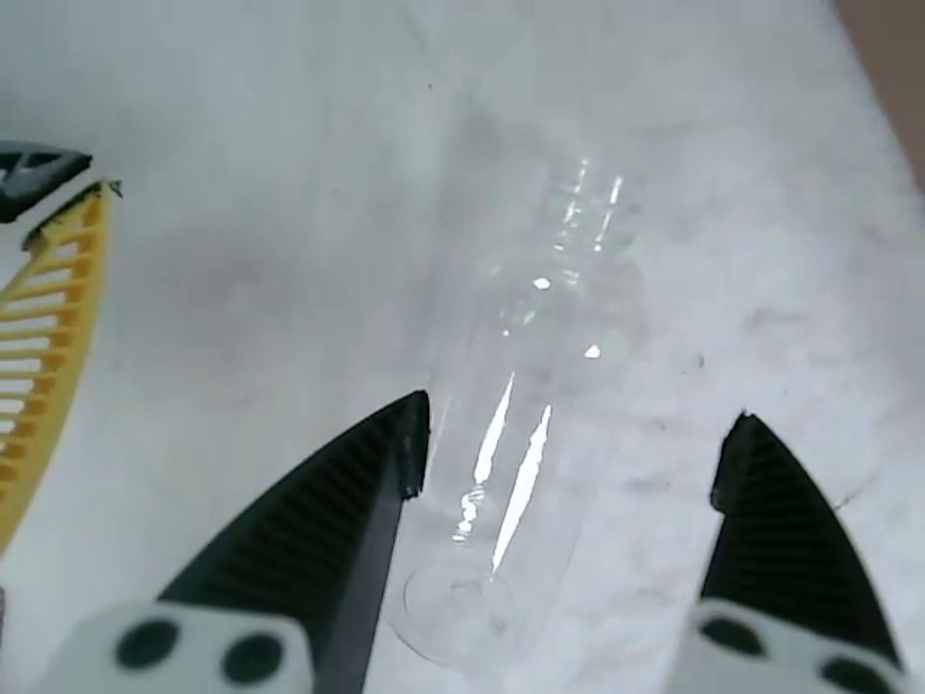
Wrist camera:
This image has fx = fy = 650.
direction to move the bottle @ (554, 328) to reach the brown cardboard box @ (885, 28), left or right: right
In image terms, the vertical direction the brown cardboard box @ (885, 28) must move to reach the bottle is down.
